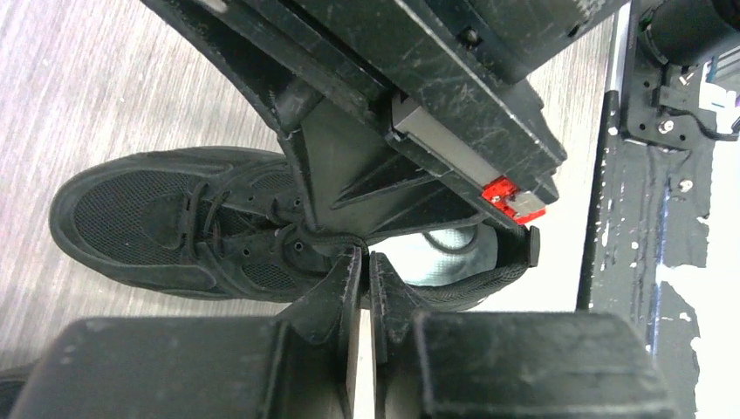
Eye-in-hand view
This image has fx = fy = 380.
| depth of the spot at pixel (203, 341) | 33 mm. |
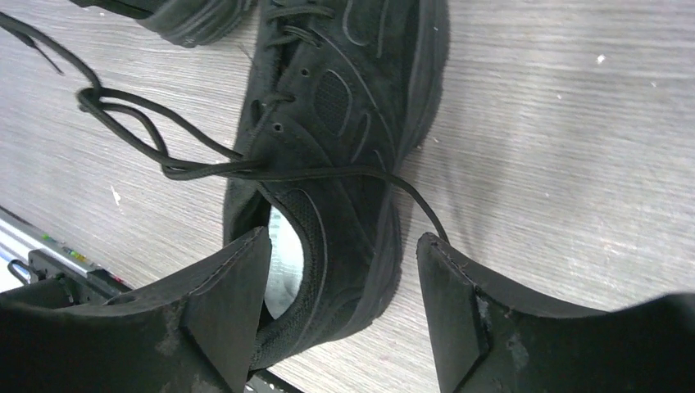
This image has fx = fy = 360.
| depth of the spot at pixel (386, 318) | 257 mm. |
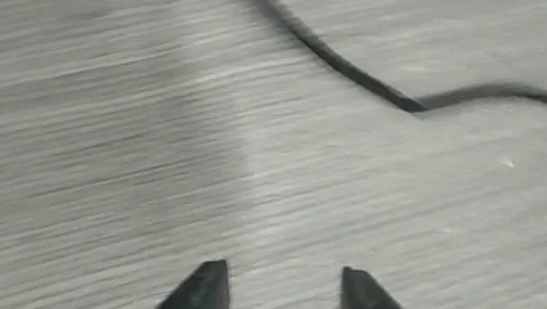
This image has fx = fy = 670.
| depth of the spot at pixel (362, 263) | 230 mm. |
